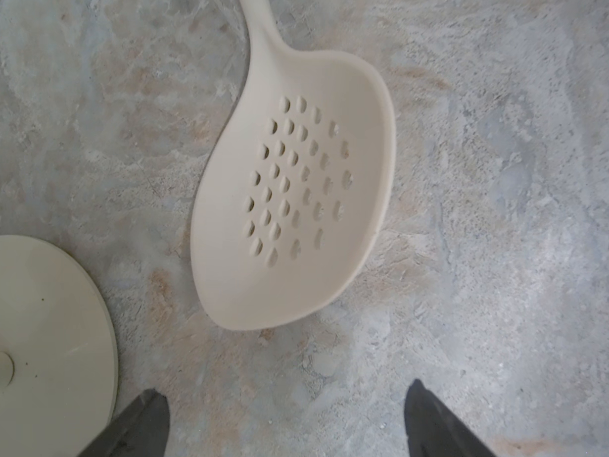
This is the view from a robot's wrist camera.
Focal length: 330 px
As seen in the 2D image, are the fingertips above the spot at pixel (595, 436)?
Yes.
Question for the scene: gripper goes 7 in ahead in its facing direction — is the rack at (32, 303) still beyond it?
No.
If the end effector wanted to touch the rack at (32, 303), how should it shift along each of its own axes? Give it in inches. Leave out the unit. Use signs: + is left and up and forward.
+5.4, -1.3, +3.0
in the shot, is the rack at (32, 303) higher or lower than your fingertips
Higher.
